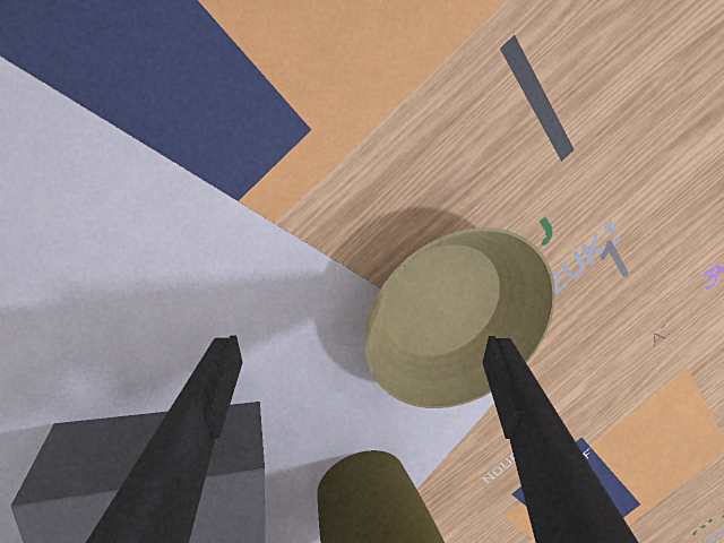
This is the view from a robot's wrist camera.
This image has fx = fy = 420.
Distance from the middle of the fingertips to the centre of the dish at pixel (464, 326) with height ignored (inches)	2.1
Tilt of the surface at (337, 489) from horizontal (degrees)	84
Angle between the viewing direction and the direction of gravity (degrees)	29
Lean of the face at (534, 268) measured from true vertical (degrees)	31
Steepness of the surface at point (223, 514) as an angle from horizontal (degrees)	0
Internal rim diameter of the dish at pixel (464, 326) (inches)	3.5
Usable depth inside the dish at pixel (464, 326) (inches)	0.8
